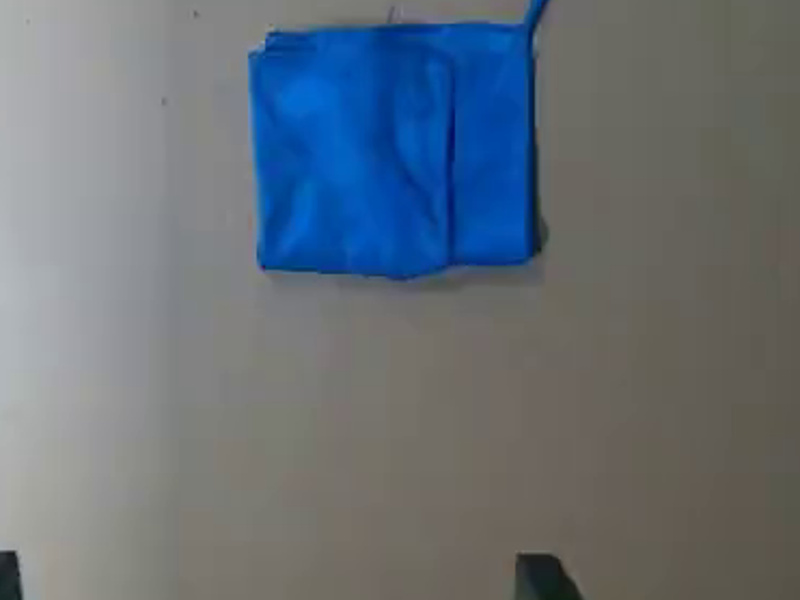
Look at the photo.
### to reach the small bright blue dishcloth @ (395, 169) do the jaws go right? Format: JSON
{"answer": true}

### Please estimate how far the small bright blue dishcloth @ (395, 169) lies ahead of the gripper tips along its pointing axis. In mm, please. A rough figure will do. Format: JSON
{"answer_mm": 362}

